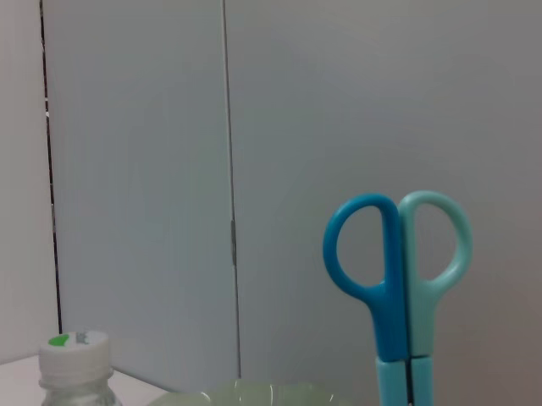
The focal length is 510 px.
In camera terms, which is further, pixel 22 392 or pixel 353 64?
pixel 22 392

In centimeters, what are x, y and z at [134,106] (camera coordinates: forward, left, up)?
(63.6, 17.6, 12.1)

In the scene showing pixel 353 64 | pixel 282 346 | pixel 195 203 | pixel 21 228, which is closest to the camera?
pixel 353 64

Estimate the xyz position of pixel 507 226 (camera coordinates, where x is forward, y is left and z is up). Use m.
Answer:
(0.351, -0.157, -0.015)

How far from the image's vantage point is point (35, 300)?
783 millimetres

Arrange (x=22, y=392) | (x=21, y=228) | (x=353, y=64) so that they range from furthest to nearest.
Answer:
(x=21, y=228)
(x=22, y=392)
(x=353, y=64)

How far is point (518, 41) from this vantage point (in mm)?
339

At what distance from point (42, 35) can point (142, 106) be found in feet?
0.93

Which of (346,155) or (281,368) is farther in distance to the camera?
(281,368)

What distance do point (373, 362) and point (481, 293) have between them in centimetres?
11.3

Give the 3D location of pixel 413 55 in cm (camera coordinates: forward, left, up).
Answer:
(38.7, -10.3, 11.2)

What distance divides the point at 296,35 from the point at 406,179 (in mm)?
167

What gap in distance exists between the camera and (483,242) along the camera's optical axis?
36.2 centimetres

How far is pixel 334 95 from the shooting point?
0.44 metres

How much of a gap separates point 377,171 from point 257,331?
0.697ft

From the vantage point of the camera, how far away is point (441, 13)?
37.1cm

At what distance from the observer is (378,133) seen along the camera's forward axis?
411 mm

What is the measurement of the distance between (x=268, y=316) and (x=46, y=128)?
0.50 meters

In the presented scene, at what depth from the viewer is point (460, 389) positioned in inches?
15.01

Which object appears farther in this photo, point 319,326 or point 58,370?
point 319,326

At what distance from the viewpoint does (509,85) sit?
344mm

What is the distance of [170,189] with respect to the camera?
1.962 feet

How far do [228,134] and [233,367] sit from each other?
0.25 meters
